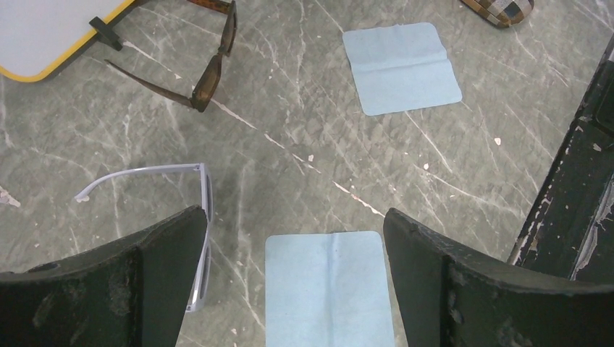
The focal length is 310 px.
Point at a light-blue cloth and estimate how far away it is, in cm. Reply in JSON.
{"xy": [402, 66], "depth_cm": 42.3}
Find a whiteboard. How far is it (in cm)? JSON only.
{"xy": [45, 29], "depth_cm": 35.0}
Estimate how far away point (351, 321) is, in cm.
32.7
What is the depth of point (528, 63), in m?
0.440
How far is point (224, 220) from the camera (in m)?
0.349
